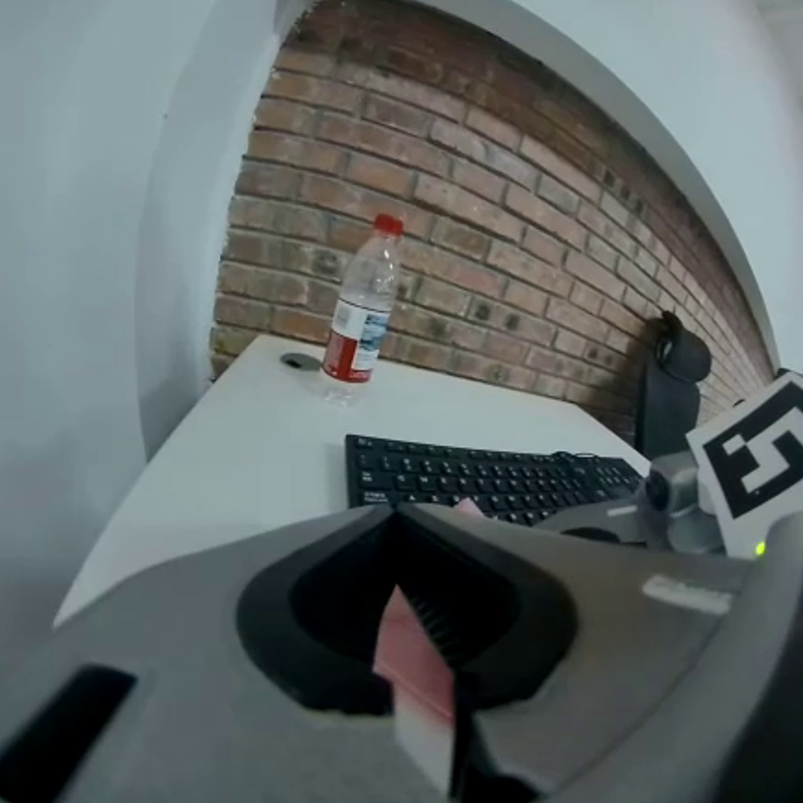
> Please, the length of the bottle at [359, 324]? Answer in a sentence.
At full length, the bottle at [359, 324] measures close to 0.20 m.
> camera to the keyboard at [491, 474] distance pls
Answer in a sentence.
Along the camera's viewing axis, the keyboard at [491, 474] is 0.24 m out.
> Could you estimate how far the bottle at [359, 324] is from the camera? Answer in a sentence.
In this image, the depth of the bottle at [359, 324] is roughly 0.30 m.
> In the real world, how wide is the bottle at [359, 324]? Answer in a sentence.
The bottle at [359, 324] is roughly 0.06 m across.
